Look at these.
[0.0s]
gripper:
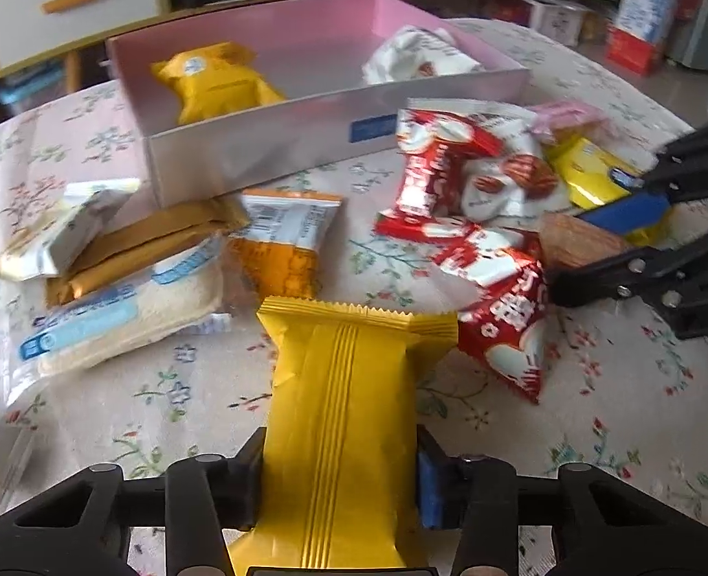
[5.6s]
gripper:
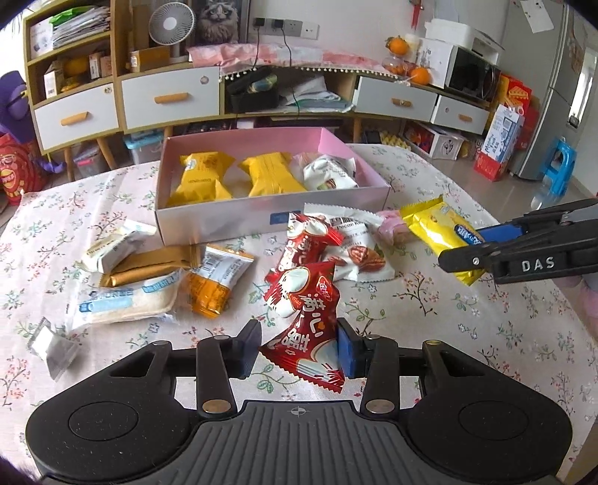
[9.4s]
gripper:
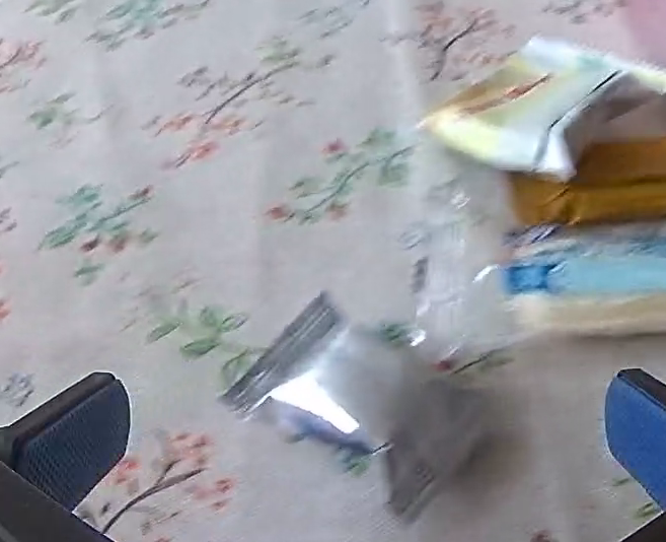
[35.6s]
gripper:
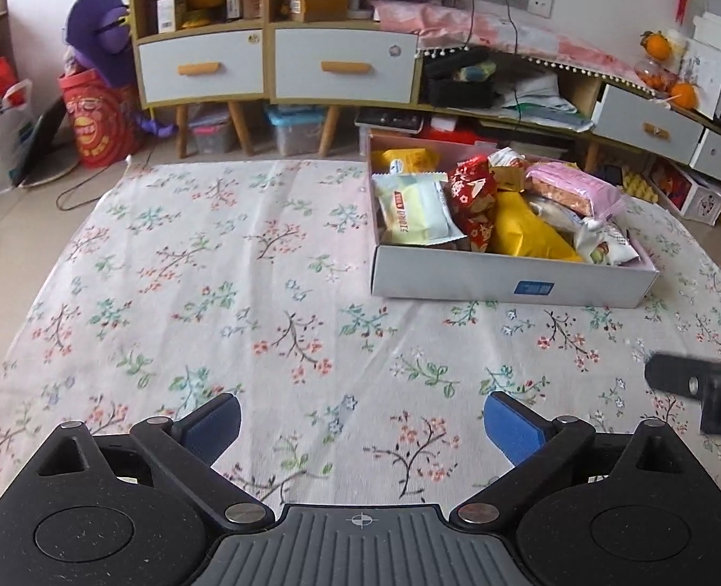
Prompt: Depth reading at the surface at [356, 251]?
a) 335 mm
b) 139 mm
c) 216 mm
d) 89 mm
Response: a

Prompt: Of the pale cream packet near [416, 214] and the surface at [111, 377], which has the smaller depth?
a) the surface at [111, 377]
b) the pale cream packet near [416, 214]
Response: a

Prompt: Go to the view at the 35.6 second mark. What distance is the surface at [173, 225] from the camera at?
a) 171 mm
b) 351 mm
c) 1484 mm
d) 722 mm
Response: b

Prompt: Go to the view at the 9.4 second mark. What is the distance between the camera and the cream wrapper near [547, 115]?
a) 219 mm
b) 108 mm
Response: a

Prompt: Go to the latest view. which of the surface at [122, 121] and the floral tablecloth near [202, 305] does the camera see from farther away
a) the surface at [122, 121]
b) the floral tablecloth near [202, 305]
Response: a

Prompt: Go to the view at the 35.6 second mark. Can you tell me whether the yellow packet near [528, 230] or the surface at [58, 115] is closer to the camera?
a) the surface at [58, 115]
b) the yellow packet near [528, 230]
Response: b

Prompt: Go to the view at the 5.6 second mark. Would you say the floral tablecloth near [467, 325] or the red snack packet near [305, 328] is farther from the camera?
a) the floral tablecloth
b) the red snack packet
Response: a

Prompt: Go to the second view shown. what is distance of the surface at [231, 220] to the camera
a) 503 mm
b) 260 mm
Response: b

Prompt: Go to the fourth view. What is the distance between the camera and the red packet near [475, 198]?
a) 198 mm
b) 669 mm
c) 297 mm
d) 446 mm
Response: c

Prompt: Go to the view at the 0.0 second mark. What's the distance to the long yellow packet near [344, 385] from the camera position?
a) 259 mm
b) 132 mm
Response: b

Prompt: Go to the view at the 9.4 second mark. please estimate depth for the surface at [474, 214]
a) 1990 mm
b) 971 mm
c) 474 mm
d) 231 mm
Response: d

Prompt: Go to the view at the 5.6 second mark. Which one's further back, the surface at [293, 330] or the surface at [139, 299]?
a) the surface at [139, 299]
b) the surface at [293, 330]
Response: a

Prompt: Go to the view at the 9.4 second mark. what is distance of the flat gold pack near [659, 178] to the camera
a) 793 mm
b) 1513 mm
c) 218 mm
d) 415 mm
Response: c

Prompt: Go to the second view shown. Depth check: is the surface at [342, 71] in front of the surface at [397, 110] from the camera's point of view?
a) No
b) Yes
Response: b

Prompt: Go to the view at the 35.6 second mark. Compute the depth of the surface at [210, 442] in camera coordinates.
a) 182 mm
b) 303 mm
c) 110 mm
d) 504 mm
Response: c

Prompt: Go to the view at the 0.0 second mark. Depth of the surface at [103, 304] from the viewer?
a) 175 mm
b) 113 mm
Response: a

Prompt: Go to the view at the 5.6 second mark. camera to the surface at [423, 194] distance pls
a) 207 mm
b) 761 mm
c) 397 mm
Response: c

